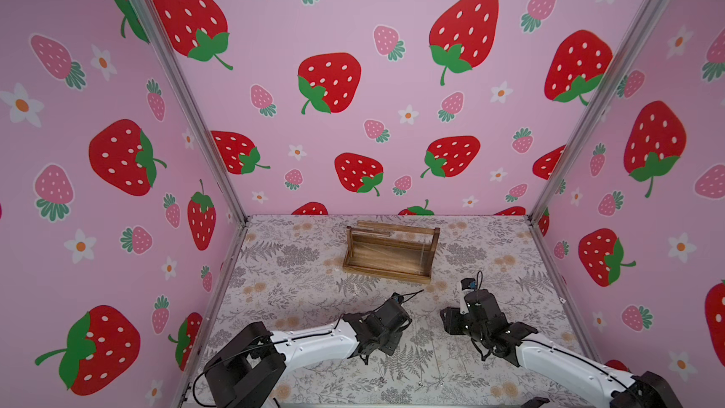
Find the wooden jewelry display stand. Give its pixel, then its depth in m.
(374, 248), 1.136 m
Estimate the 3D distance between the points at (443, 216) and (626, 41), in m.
0.71
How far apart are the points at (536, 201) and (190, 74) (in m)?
1.25
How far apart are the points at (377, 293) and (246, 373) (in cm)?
58.7
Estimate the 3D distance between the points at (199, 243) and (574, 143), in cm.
125.5
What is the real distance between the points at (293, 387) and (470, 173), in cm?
91.4
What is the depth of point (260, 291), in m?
1.02
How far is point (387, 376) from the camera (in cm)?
85.4
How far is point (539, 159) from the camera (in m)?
1.08
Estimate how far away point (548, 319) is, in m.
0.96
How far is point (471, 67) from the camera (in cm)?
85.4
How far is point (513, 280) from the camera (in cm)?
104.8
